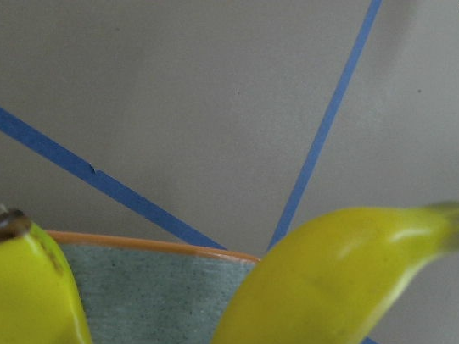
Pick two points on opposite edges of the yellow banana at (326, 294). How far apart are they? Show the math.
Actual size ~ 4.7 cm
Endpoints: (275, 246), (367, 332)
Size in the image = sqrt((367 - 275)**2 + (332 - 246)**2) = 126 px
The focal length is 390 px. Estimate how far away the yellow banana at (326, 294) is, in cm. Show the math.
Distance = focal length * actual size / size in the image = 390 * 4.7 / 126 = 14.5 cm
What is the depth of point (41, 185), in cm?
20.6
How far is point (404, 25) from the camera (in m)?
0.39
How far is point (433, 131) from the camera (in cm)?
40.3
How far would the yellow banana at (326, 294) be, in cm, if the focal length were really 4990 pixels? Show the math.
Distance = focal length * actual size / size in the image = 4990 * 4.7 / 126 = 186.1 cm
